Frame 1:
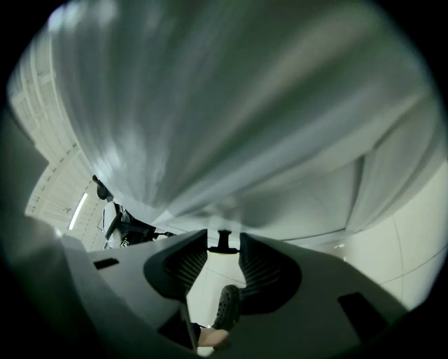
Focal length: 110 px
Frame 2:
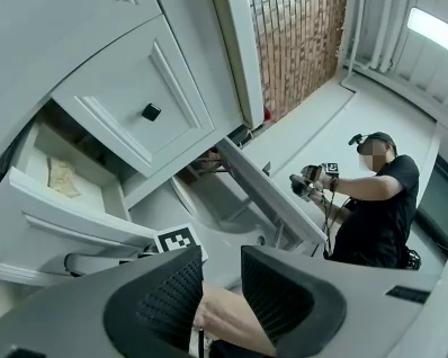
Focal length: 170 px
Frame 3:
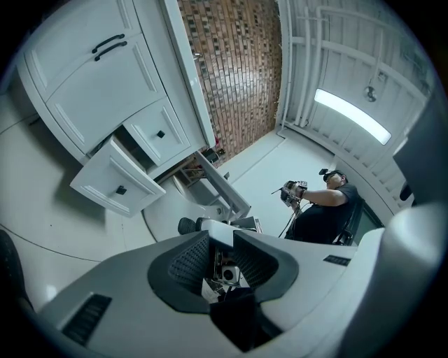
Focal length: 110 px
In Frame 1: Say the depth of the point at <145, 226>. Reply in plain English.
That's 698 mm.
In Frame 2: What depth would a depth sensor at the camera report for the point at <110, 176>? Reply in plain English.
Close to 407 mm.
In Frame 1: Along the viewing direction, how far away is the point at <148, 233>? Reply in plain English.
The depth is 715 mm.
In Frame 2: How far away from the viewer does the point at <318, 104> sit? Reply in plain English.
1469 mm.
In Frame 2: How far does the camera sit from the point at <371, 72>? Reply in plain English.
I'd say 1305 mm.
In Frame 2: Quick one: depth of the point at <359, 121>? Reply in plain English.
The depth is 1289 mm.
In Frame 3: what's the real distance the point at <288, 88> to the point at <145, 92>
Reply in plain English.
That's roughly 2042 mm.
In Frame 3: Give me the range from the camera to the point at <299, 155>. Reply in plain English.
Somewhere near 1520 mm.
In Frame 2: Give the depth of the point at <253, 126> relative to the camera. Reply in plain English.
Somewhere near 463 mm.
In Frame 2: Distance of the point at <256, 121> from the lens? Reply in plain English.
Looks like 452 mm.
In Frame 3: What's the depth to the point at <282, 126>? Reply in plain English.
I'd estimate 1848 mm.
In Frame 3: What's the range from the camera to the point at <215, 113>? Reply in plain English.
Looks like 1014 mm.
